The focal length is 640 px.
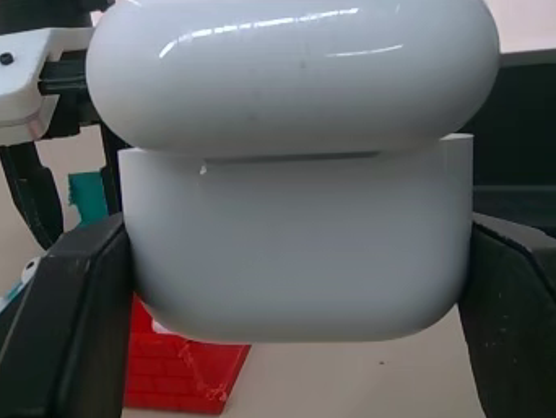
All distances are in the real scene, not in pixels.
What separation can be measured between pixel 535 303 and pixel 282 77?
38 millimetres

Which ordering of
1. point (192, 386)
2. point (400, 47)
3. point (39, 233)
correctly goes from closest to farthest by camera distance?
point (400, 47) < point (192, 386) < point (39, 233)

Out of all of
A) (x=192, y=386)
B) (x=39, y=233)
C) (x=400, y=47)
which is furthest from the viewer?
(x=39, y=233)

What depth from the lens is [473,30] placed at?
0.242ft

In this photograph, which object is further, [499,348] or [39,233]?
[39,233]

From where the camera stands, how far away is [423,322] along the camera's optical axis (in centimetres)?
9.0

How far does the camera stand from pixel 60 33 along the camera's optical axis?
0.259 meters

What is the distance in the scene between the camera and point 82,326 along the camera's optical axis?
68mm

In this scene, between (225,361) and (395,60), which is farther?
(225,361)

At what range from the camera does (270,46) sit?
7.2 centimetres

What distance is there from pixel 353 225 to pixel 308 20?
0.093 feet

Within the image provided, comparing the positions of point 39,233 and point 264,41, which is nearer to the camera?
point 264,41

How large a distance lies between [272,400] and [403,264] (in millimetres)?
152

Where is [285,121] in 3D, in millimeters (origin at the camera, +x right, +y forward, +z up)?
(1, 74, 10)

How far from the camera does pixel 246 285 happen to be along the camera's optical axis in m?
0.089

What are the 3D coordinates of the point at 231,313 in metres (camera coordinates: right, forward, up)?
(-0.007, 0.090, -0.015)

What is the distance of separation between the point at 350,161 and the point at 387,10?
21 mm

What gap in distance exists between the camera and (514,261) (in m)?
0.081

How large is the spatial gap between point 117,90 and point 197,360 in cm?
16.9

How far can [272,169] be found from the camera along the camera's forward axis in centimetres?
8.6

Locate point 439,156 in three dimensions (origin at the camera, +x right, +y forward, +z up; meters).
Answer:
(0.021, 0.086, 0.007)

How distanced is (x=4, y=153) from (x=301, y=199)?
0.791 ft

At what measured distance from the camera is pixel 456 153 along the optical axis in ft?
0.285
